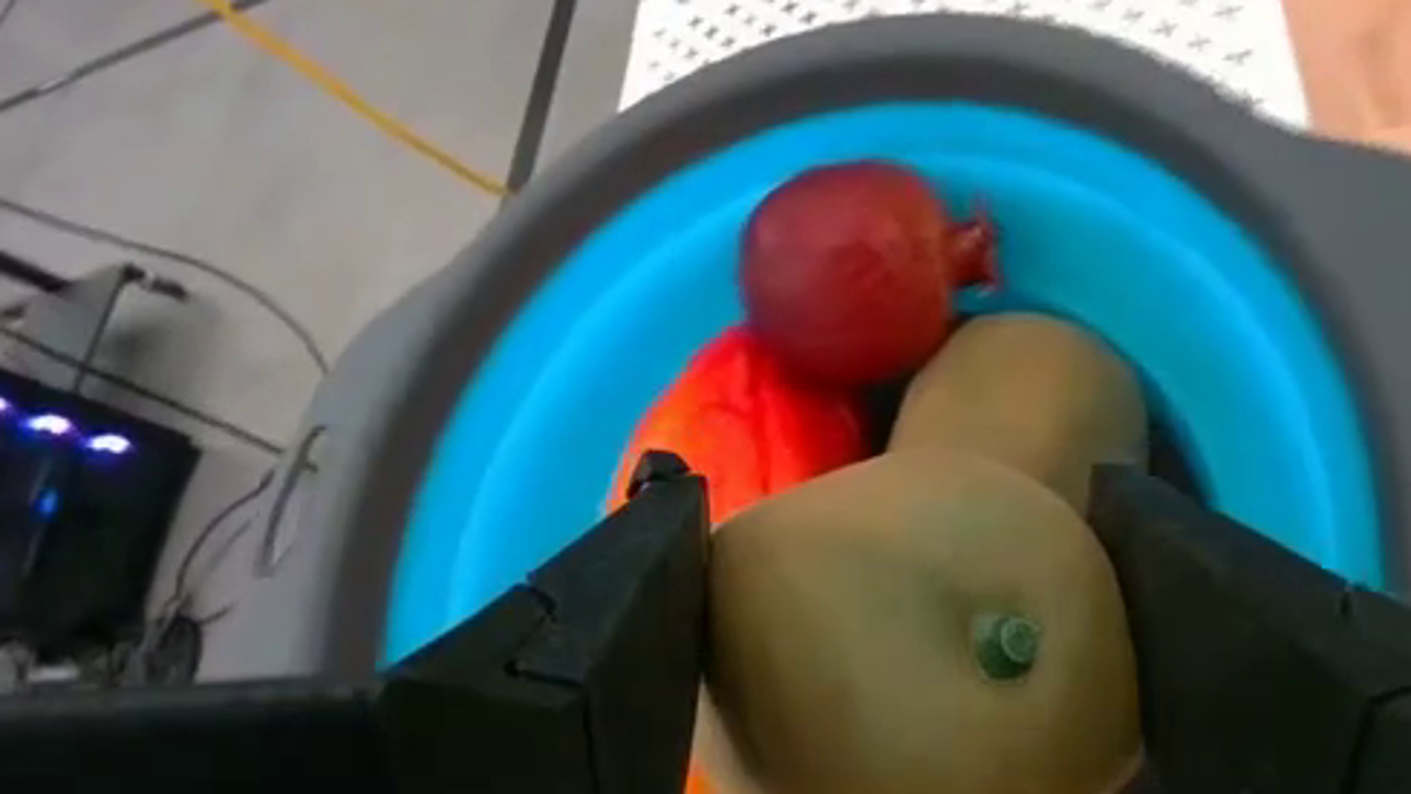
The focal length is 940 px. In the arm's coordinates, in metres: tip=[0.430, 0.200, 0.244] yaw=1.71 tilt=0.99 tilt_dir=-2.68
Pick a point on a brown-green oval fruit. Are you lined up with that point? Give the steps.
Brown-green oval fruit: pixel (919, 717)
Spot straight below the gripper: (907, 498)
Error right in the picture: about 0.005 m
Error up in the picture: about -0.027 m
Picture right, in the arm's axes = (cos(yaw), sin(yaw)) = (cos(1.71), sin(1.71)) = (-0.139, 0.990)
Picture up, in the arm's axes = (-sin(yaw), cos(yaw)) = (-0.990, -0.139)
Move = error right * picture right + error up * picture up = 0.005 * (-0.139, 0.990) + (-0.027) * (-0.990, -0.139) = (0.026, 0.009) m
Goal = tip + move = (0.430, 0.200) + (0.026, 0.009) = (0.456, 0.209) m
Distance to move = sqrt(0.026^2 + 0.009^2) = 0.028 m
Lined up (within 0.02 m)? 0.028 >= 0.02, so no
